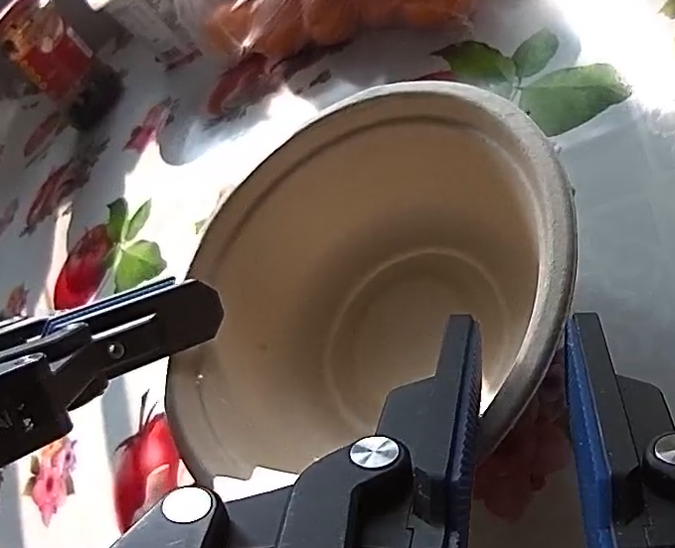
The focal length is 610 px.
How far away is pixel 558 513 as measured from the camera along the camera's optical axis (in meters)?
0.145

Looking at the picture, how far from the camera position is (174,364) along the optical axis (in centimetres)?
18.5

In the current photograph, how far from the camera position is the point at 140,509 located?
24.1 centimetres

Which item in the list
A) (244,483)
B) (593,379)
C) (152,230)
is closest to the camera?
(593,379)

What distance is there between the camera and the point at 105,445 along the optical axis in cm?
27.6

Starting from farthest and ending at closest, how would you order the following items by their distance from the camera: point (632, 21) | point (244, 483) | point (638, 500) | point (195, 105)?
1. point (195, 105)
2. point (632, 21)
3. point (244, 483)
4. point (638, 500)

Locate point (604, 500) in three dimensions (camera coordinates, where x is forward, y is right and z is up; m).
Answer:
(0.070, 0.032, -0.031)

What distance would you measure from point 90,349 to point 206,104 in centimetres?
27.3

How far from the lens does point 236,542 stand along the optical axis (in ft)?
0.247

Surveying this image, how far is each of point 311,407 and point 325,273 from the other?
0.045 meters

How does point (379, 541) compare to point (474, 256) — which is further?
point (474, 256)

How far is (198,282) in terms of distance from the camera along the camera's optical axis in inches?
7.35

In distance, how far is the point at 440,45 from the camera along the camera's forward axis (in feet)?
0.910

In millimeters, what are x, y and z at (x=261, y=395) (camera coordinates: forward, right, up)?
(192, -25, -39)

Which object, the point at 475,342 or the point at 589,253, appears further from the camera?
the point at 589,253

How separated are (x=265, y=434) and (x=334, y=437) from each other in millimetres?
21

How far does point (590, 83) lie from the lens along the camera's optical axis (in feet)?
0.680

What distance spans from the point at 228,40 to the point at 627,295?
11.82 inches

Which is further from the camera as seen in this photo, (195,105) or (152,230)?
(195,105)

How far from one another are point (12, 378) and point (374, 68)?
23.8 cm

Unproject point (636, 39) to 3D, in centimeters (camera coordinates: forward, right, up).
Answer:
(19.6, 11.0, 8.8)

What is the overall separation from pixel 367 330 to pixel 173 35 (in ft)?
1.146

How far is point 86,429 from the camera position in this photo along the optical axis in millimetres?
292
